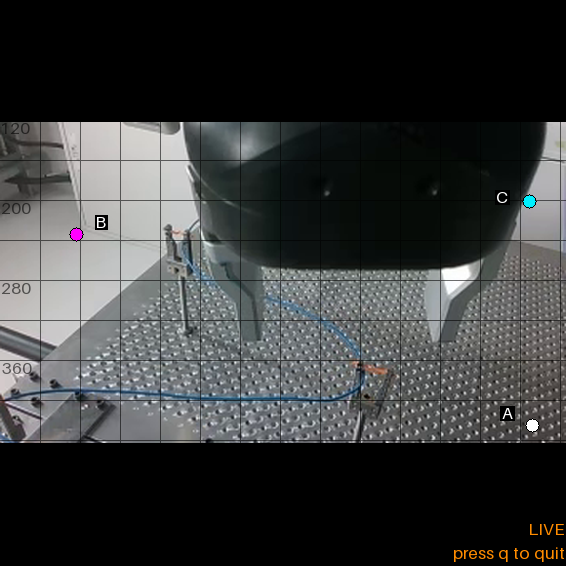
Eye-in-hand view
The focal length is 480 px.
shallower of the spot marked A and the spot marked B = spot marked A
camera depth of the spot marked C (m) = 1.35
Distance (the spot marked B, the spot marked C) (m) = 1.79
